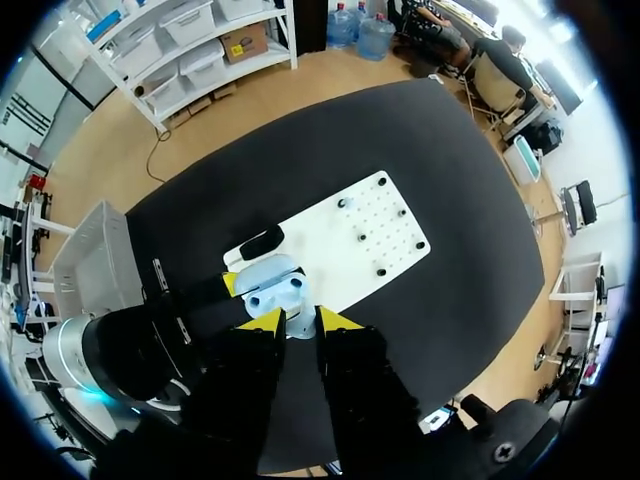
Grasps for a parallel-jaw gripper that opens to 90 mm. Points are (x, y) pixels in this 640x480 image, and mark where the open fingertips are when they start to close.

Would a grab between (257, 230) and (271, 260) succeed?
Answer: Yes

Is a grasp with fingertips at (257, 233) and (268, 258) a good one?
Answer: Yes

